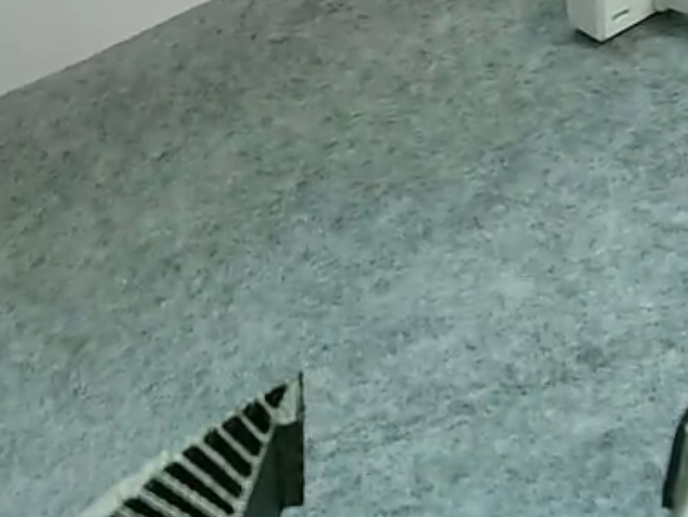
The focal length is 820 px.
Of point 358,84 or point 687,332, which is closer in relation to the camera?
point 687,332

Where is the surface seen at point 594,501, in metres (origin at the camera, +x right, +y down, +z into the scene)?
(0.061, 0.059, 0.201)

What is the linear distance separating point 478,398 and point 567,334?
0.031m

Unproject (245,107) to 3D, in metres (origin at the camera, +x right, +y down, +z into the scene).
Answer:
(-0.043, -0.066, 0.358)

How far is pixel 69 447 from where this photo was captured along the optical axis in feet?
0.867

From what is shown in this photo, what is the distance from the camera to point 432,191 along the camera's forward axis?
0.287 meters

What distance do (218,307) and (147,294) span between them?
0.105 ft

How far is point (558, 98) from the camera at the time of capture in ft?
0.975

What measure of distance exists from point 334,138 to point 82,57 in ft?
0.682

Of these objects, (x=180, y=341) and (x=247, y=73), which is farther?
(x=247, y=73)

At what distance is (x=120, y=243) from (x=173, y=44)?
0.138 m

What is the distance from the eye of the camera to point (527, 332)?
238 millimetres

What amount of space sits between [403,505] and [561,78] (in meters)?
0.169

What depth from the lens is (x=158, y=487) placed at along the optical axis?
3.90 inches

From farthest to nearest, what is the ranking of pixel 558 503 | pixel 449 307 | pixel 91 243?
pixel 91 243, pixel 449 307, pixel 558 503

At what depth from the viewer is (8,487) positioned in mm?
263

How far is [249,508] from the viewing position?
0.338ft

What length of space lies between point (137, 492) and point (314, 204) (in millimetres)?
210

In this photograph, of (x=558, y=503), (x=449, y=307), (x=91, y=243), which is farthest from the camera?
(x=91, y=243)

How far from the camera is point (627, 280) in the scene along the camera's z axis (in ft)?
0.780

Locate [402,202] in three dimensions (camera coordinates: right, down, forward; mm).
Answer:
(20, -20, 289)

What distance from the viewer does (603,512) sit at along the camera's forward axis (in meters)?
0.199

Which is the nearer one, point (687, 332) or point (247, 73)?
point (687, 332)
